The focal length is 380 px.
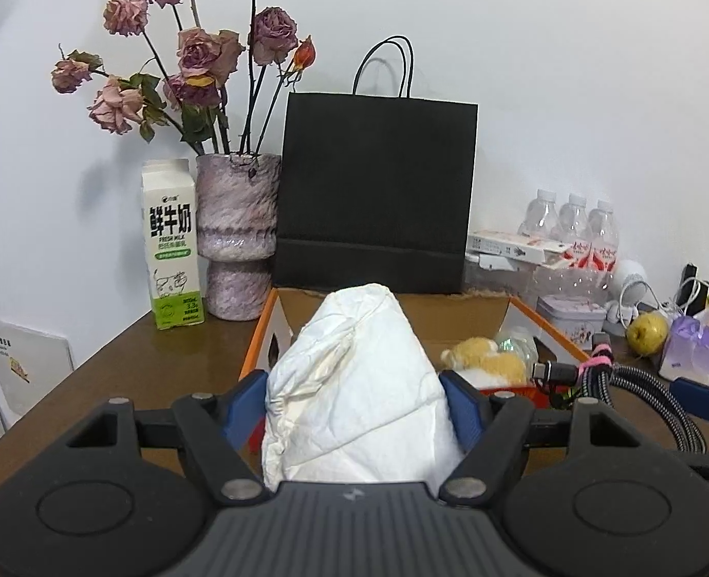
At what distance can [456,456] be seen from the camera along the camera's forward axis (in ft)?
0.374

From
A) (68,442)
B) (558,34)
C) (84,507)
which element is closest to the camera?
(84,507)

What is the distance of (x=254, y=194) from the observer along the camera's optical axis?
1.592 ft

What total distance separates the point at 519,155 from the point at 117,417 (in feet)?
2.067

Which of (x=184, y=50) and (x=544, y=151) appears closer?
(x=184, y=50)

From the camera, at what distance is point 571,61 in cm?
49.5

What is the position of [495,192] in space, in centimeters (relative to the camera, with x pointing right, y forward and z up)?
(22.9, 57.9, 15.6)

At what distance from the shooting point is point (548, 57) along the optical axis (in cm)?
49.8

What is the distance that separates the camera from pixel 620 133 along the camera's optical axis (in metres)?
0.525

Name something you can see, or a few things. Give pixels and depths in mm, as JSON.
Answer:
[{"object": "yellow plush toy", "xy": [485, 359], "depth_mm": 360}, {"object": "crumpled white cloth", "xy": [356, 387], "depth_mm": 132}, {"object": "black paper bag", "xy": [374, 197], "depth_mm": 484}, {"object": "wooden table", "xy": [176, 351], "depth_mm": 441}, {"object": "milk carton", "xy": [171, 243], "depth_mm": 469}, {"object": "red cardboard box", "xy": [552, 336], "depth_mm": 399}]

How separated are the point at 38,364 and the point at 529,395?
1.078 meters

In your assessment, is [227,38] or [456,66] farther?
[456,66]

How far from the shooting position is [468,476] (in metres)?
0.063

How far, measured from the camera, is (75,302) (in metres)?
0.682

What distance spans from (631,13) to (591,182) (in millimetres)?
380

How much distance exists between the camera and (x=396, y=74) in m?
0.530

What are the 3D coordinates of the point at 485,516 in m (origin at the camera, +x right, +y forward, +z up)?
(0.021, 0.051, -0.037)

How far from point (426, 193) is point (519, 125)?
234mm
